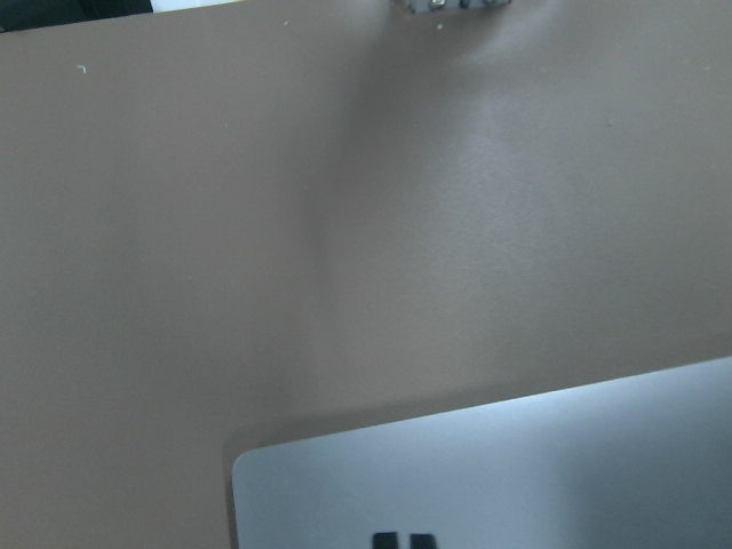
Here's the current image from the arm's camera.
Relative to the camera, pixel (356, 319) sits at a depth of 11 in.
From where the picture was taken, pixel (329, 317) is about 11 in away.
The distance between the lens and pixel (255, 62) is 12 in.
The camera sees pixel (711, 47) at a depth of 13 in.
